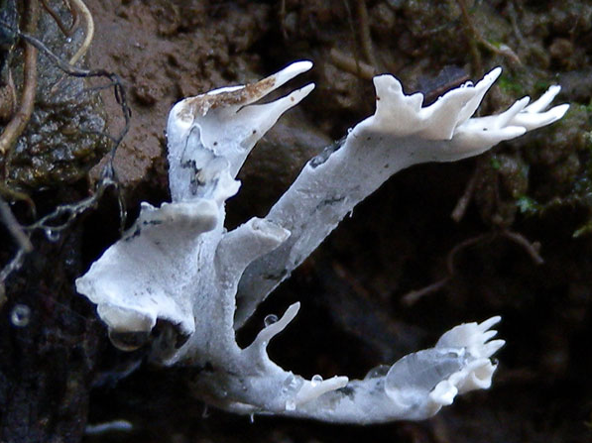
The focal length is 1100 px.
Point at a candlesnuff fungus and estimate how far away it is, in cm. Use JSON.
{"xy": [275, 244], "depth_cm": 8.6}
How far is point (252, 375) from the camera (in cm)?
9.5
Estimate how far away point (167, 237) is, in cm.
8.1
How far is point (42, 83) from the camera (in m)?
0.091
